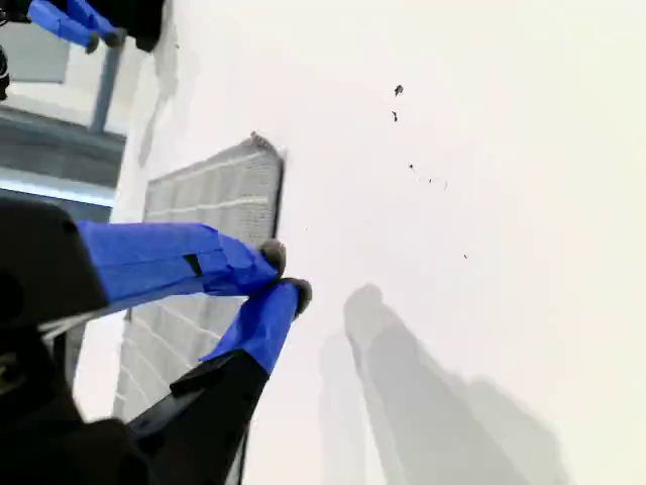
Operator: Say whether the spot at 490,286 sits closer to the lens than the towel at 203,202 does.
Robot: yes
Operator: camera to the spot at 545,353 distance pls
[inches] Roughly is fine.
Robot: 4 in
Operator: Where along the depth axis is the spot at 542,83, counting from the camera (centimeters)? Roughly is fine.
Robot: 11 cm
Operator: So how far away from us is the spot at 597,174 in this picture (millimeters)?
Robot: 94 mm
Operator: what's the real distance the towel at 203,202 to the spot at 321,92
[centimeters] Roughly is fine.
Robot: 15 cm
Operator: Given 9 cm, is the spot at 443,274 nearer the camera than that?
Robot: no
